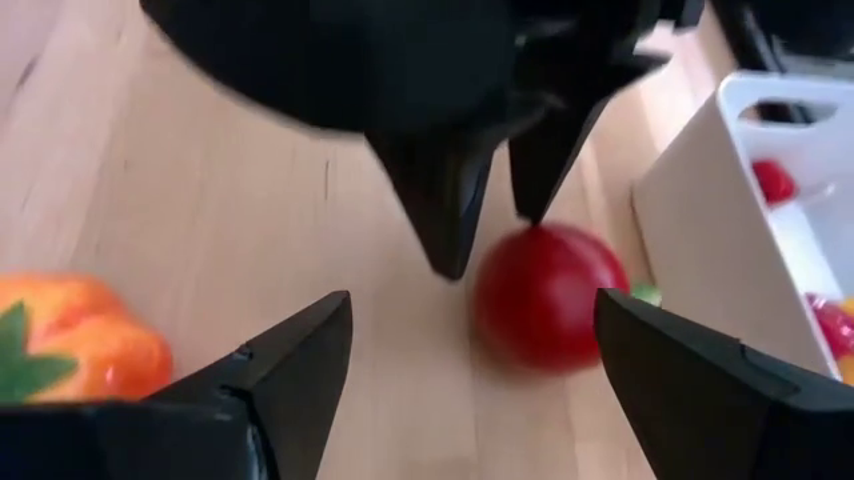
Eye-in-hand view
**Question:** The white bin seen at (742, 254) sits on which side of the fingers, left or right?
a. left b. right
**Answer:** b

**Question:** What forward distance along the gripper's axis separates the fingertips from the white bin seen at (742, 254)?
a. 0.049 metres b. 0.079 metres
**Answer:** b

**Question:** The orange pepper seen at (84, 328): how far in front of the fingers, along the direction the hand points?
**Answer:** 0.025 metres

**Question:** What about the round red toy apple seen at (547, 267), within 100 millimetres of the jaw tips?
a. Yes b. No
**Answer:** a

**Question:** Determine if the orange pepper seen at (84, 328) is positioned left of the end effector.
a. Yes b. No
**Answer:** a

